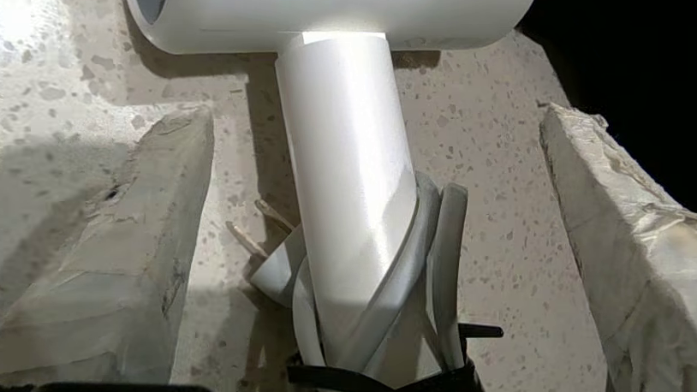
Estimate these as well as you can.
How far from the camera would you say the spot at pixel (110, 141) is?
6.1in

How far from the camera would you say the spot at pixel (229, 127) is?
7.1in

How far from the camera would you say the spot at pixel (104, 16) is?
6.1in

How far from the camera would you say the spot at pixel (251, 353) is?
7.3in

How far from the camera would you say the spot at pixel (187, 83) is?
6.7in

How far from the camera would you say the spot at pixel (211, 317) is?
7.0in

